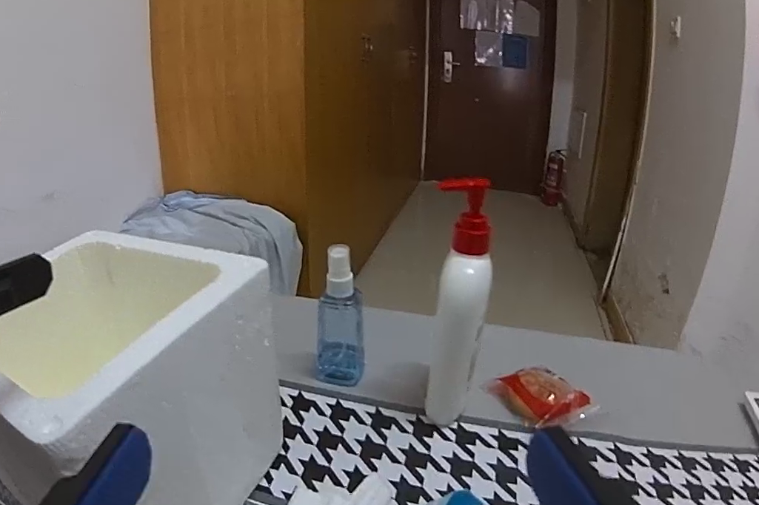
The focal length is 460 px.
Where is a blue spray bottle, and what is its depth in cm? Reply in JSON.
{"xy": [338, 319], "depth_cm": 38.7}
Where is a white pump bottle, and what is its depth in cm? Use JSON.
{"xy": [459, 312], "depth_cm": 31.5}
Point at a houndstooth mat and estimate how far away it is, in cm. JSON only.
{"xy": [411, 446], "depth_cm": 34.6}
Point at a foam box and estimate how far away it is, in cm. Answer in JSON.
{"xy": [160, 378], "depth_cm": 19.4}
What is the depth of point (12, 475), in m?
0.213
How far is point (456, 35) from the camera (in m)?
3.090
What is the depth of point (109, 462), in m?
0.086
